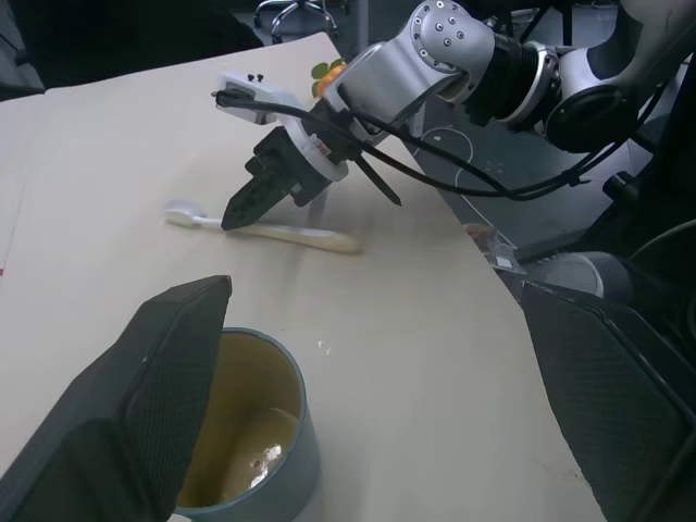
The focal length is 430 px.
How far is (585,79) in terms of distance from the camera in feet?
1.05

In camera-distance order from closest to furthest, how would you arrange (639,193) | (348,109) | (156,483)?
1. (156,483)
2. (348,109)
3. (639,193)

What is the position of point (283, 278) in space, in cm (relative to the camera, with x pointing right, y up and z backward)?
(-5.6, -1.4, -37.1)

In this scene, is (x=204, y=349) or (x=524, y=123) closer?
(x=204, y=349)

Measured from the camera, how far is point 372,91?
306 mm

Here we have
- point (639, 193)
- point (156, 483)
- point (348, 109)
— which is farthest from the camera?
point (639, 193)

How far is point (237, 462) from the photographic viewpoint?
0.25 metres

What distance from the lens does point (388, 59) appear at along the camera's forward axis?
0.982 ft

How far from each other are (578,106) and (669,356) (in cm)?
31.7

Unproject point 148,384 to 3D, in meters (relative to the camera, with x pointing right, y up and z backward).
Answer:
(-0.029, -0.017, -0.061)

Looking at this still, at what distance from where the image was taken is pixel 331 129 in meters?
0.31

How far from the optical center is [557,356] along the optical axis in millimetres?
86

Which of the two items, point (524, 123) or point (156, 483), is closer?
point (156, 483)

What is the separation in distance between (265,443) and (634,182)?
2.646ft

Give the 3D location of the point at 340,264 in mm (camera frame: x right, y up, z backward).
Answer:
(-6, -2, -375)

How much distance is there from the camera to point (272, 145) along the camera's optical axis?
34.2 centimetres

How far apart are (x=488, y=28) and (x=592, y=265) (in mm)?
270

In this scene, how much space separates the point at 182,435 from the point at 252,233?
13.36 inches

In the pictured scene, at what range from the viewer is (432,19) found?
0.30m

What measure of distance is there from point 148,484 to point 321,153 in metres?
0.29

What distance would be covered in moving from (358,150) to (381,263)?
9.9 cm

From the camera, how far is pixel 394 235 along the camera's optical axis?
15.40 inches
